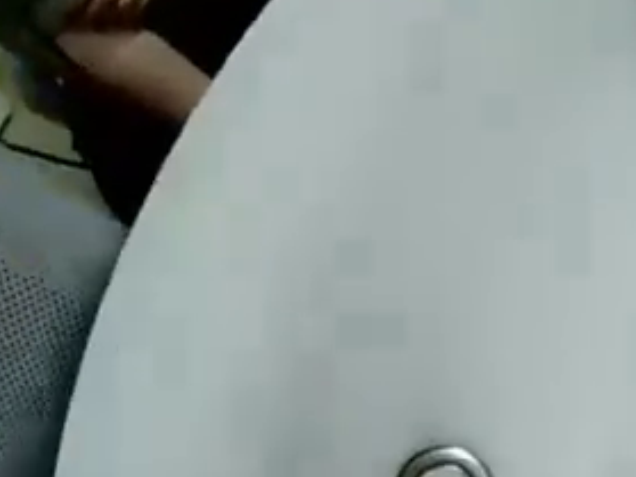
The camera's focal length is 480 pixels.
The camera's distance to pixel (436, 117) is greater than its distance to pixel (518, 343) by 4.9 cm.
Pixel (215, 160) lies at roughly 23.0 cm from the camera.
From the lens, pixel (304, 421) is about 17.2 cm away.
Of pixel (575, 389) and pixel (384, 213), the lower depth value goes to pixel (575, 389).
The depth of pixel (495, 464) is 15.2 cm.
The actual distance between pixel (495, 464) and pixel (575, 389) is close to 4.3 cm.
